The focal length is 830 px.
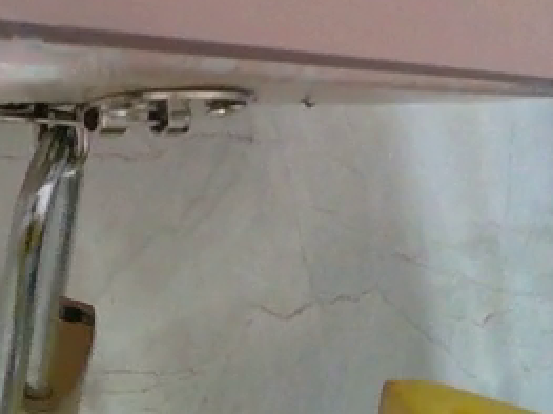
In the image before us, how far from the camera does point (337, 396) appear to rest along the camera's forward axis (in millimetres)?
266

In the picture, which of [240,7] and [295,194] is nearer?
[240,7]

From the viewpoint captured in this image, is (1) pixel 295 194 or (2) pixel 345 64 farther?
(1) pixel 295 194

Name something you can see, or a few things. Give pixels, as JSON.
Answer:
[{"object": "padlock", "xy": [66, 347]}]

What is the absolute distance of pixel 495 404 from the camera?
3.49 inches

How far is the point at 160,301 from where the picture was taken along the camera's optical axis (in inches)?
7.86

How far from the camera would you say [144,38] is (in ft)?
0.24

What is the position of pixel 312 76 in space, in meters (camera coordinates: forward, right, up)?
(0.098, 0.004, 0.016)

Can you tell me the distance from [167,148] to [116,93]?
0.11 m

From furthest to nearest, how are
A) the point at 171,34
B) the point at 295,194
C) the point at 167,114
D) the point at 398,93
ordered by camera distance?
the point at 295,194
the point at 398,93
the point at 167,114
the point at 171,34

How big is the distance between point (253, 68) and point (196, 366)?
0.444 feet

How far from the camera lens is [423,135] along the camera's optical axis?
31.0 centimetres

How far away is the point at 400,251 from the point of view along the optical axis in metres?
0.30

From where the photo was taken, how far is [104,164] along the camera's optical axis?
18.3 centimetres

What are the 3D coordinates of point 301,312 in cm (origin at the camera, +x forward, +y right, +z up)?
(24.8, 0.7, -3.0)

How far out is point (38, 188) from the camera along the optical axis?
0.10 m

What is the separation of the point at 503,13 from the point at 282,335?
0.13 meters
